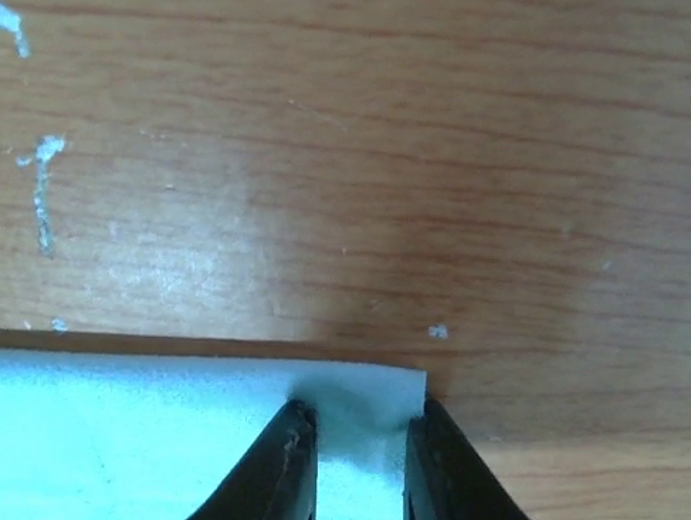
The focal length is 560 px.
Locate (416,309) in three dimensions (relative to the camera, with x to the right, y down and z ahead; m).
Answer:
(0.011, 0.007, 0.086)

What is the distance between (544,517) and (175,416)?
0.229 feet

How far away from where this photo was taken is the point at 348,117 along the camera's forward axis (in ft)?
0.24

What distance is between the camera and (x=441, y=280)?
3.27 inches

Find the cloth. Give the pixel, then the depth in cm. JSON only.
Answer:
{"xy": [84, 463], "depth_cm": 10.9}

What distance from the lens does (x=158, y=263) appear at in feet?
0.29

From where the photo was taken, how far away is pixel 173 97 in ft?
0.24

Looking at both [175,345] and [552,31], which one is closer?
[552,31]

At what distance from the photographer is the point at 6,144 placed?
0.08m

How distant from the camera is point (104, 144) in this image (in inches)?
3.12

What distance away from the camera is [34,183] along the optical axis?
8.3 cm

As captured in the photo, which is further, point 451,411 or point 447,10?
point 451,411

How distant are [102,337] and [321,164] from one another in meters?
0.05

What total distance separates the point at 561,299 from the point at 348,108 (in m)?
0.04

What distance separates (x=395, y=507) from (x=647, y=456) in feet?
0.15

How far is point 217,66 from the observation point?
0.07 meters

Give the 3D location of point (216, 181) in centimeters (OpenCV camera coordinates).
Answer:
(-1.9, -1.1, 8.0)
